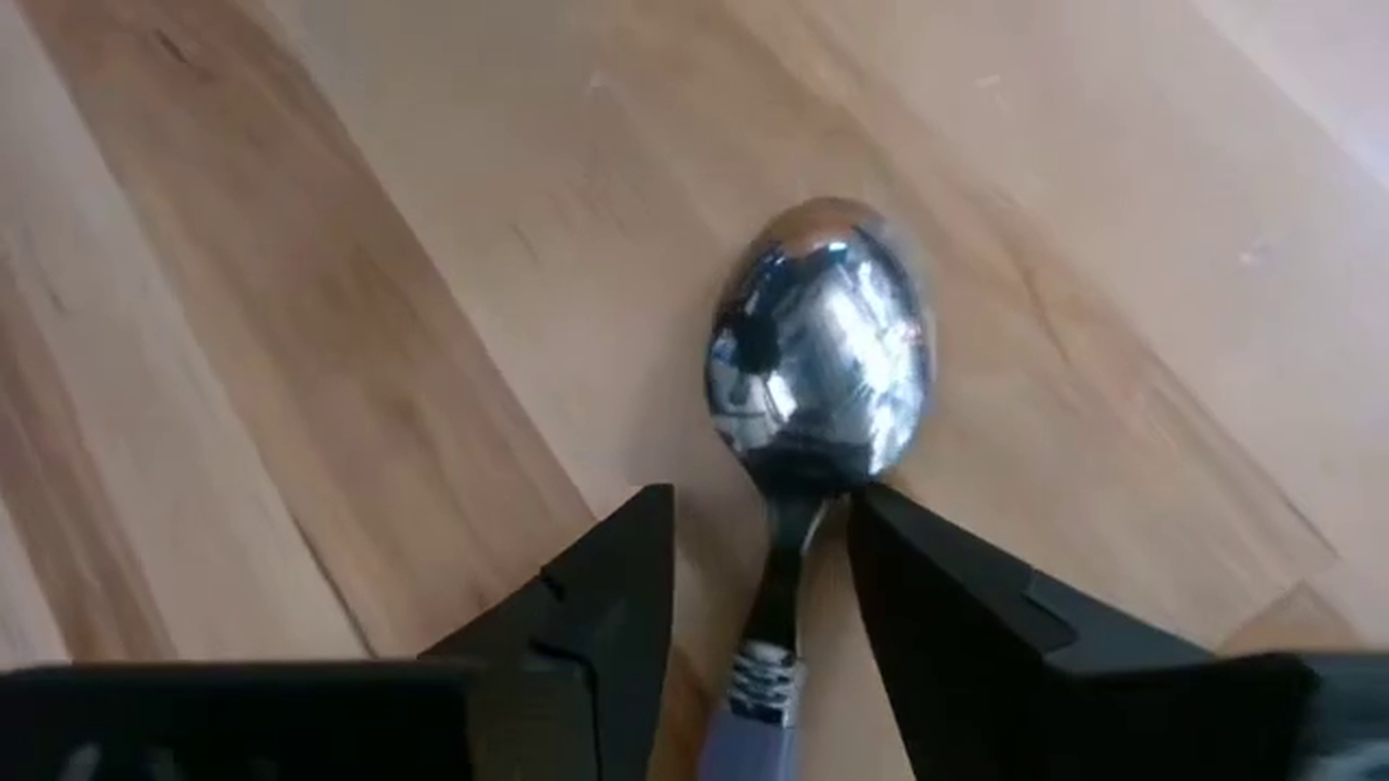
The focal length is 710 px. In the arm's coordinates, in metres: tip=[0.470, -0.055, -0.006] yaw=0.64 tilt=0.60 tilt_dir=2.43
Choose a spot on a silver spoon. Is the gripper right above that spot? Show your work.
Silver spoon: pixel (814, 380)
Spot straight below the gripper: (775, 512)
Offset right in the picture ≈ 0.007 m
Offset up in the picture ≈ 0.017 m
Picture right, in the arm's axes = (cos(yaw), sin(yaw)) = (cos(0.64), sin(0.64)) = (0.802, 0.597)
Picture up, in the arm's axes = (-sin(yaw), cos(yaw)) = (-0.597, 0.802)
Move = offset right × picture right + offset up × picture up = 0.007 × (0.802, 0.597) + 0.017 × (-0.597, 0.802) = (-0.005, 0.018) m
Target = tip + move = (0.470, -0.055) + (-0.005, 0.018) = (0.465, -0.037) m
Length of the move = √((-0.005)² + 0.018²) = 0.019 m
Lined up (within 0.02 m)? 0.019 < 0.02, so yes
